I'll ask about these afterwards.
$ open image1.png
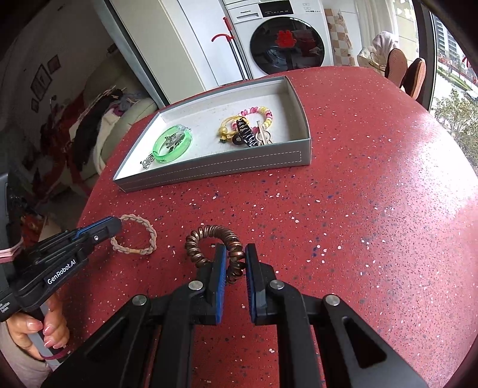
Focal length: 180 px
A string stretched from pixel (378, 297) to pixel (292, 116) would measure 25.1 cm.
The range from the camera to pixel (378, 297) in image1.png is 9.6 cm.
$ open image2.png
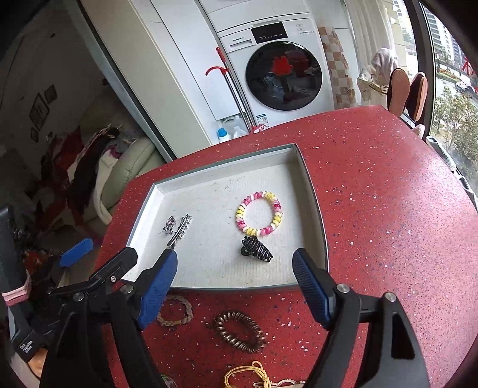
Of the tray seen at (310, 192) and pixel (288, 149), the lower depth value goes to the tray seen at (310, 192).
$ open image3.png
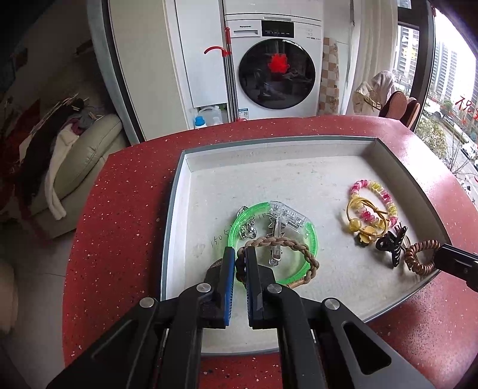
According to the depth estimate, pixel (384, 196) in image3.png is 17.8 cm from the camera.
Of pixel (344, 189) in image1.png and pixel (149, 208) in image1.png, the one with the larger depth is pixel (149, 208) in image1.png.
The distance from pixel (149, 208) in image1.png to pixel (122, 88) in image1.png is 145.8 cm.
